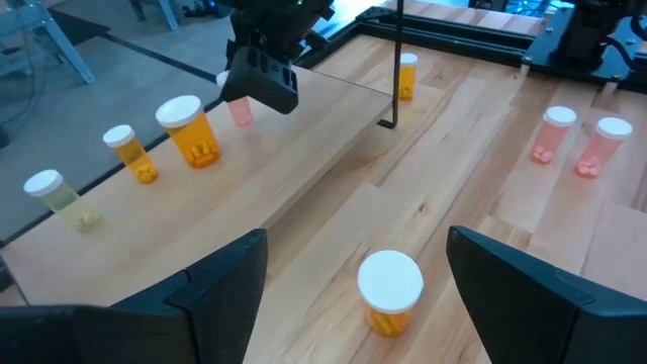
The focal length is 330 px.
**Can you tell if the small orange bottle at 129,152 is to the left of your hand?**
Yes

**Answer right or left: which side of the white cap at 391,294 is the gripper on in the image?**
Left

**The small orange bottle at 129,152 is the goal; which way does the white cap at 391,294 move relative to the camera: farther or closer?**
Farther

**Would moving right or moving left take the gripper toward the pale yellow bottle at 56,195?**
Left

**Hey, in this wrist-cam shot, is the pale yellow bottle at 56,195 down or up from the white cap at 391,294?**
Up

**In the displayed image, does the small orange bottle at 129,152 lie down or up relative to the white cap at 391,294?**
Up

